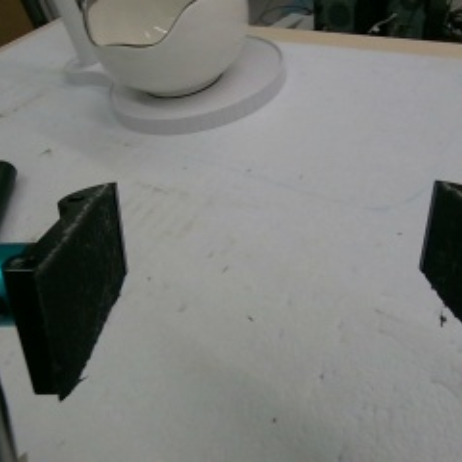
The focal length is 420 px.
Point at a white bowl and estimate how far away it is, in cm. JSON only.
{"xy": [168, 43], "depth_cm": 30.0}
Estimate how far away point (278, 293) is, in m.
0.213
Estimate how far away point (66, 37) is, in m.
0.574
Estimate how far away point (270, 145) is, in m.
0.308
